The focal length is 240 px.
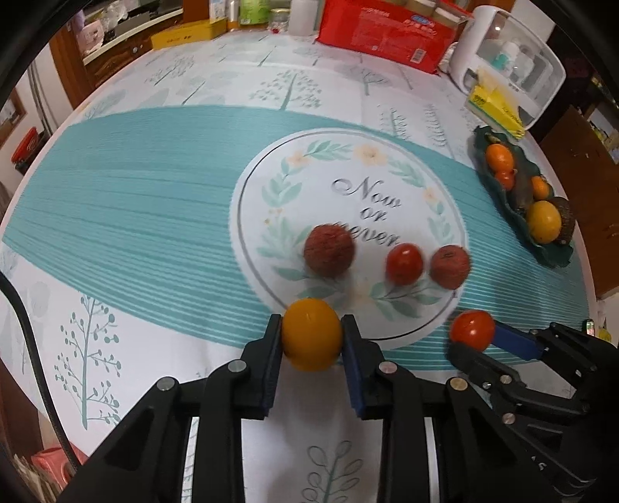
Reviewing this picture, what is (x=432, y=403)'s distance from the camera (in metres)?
0.06

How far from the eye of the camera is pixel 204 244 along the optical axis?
148 mm

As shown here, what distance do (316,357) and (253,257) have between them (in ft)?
0.25

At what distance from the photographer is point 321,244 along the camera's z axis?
13.2 centimetres

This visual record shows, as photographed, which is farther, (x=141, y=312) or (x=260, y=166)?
(x=260, y=166)

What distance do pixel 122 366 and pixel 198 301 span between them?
0.245 feet

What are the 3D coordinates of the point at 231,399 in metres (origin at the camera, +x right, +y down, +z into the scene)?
(-0.024, 0.042, 0.062)

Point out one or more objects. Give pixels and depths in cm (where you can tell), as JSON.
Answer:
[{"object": "green dish", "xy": [551, 254]}, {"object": "reddish rough fruit", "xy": [450, 266], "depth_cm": 14.1}, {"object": "orange fruit", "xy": [311, 339], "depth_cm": 10.1}, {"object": "table", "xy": [115, 216], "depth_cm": 14.6}, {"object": "small tomato", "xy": [404, 264], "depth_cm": 13.9}, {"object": "dark brown fruit", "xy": [329, 250], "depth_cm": 13.0}]

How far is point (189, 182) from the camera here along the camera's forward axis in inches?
6.51

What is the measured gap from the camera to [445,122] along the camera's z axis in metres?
0.26

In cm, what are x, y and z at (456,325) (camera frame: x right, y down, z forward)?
(9.7, 4.2, 13.1)

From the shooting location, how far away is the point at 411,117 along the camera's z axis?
9.72 inches

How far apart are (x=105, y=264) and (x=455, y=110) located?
52.2 centimetres

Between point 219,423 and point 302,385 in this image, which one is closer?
point 219,423

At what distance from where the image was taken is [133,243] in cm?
14.1

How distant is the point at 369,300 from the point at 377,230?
0.175 ft

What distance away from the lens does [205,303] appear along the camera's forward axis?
134 mm

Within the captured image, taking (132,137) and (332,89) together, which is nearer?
(132,137)
